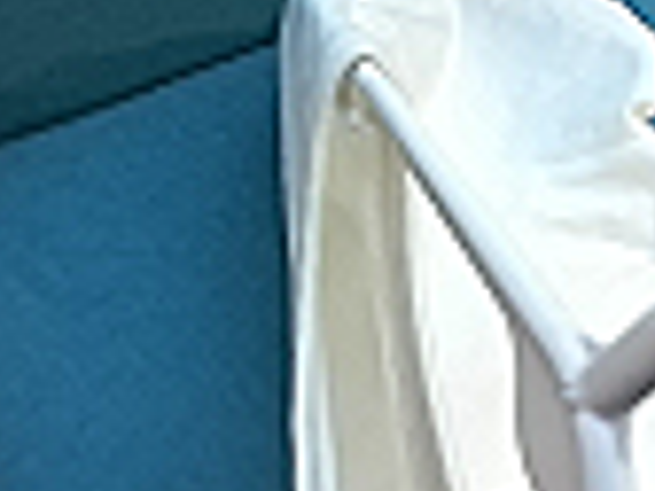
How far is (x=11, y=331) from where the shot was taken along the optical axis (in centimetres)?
35.3

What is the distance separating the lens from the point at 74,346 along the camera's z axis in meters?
0.348

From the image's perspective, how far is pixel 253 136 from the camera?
1.348 ft

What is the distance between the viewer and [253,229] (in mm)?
382

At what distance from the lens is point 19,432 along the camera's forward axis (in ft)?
1.107

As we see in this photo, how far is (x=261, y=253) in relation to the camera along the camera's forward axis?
1.234 feet

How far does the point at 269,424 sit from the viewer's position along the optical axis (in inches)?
13.20

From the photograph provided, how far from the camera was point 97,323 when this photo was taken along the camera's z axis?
0.354 meters

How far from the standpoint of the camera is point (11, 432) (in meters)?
0.338
